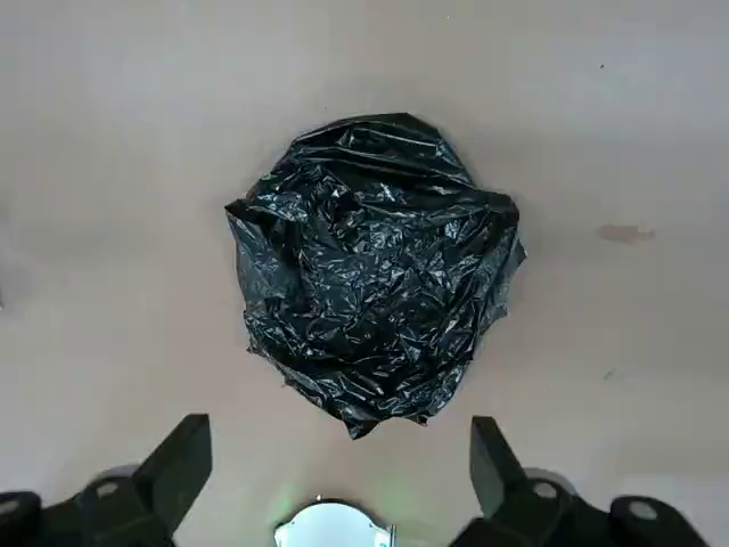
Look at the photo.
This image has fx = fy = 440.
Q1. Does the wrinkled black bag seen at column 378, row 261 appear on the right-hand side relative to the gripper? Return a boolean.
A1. true

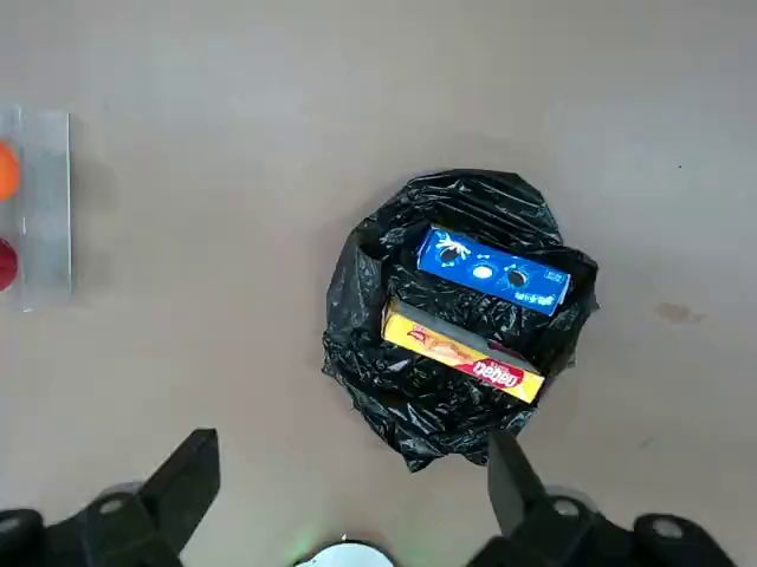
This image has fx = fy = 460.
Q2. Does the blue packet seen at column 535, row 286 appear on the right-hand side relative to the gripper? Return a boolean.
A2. true

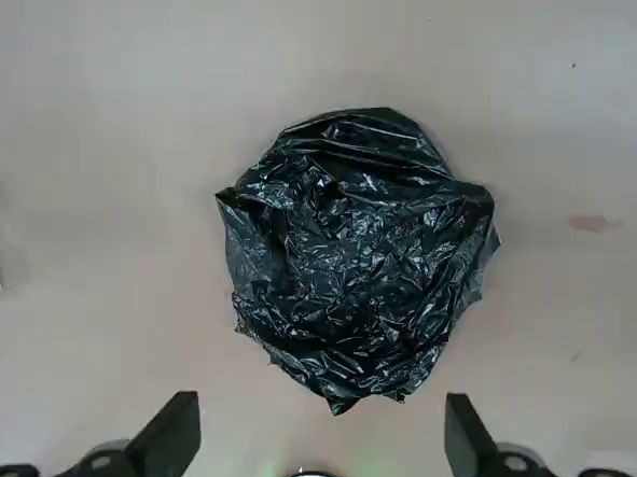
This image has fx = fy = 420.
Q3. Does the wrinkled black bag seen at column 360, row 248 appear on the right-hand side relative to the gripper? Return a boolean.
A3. true

